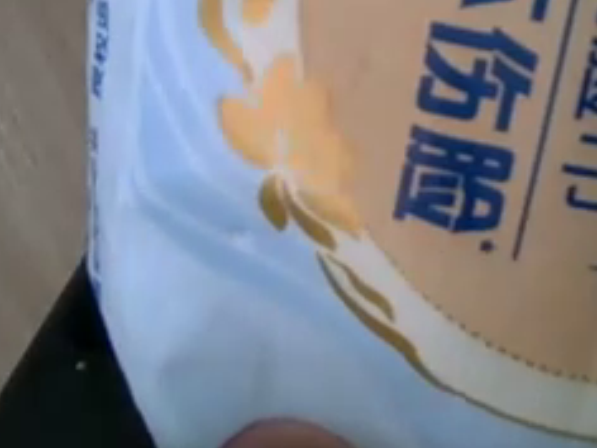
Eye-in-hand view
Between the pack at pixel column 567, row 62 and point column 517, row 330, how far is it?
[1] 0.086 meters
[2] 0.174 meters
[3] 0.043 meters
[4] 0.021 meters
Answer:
4
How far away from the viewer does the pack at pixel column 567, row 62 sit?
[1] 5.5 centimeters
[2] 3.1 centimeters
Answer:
1
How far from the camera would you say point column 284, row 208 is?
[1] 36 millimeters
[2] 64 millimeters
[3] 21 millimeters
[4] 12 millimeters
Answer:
2
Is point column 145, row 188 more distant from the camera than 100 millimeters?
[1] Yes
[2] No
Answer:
2
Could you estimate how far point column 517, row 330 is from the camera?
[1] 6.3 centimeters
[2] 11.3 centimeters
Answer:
1
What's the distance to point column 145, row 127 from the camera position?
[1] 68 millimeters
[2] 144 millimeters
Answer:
1
